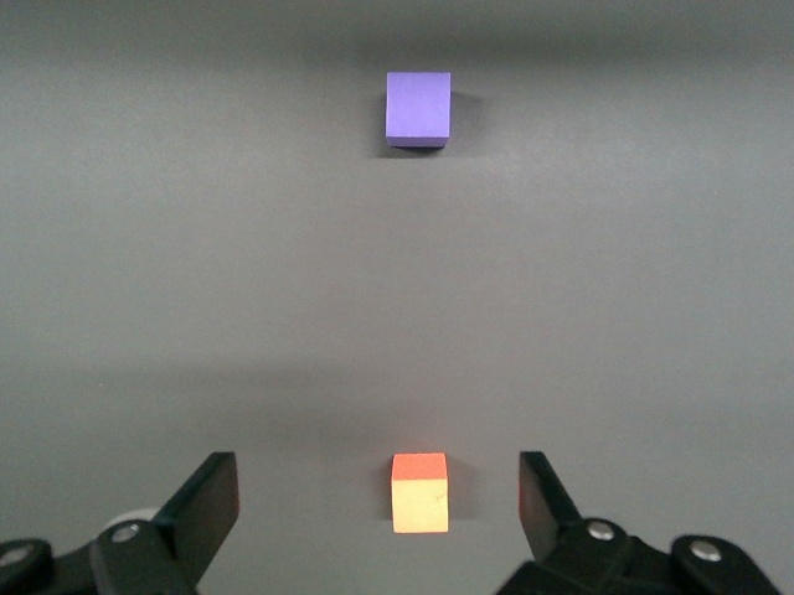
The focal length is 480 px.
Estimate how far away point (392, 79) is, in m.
0.462
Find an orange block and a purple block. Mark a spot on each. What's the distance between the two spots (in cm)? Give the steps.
Orange block: at (418, 492), depth: about 51.3 cm
Purple block: at (418, 108), depth: about 46.4 cm
Offset in the image plane: about 39.3 cm
Depth offset = 51.3 - 46.4 = 4.9 cm
Total distance = sqrt(offset in the image plane^2 + depth offset^2) = sqrt(39.3^2 + 4.9^2) = 39.6 cm
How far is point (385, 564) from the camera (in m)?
0.599
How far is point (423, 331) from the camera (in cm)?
55.3
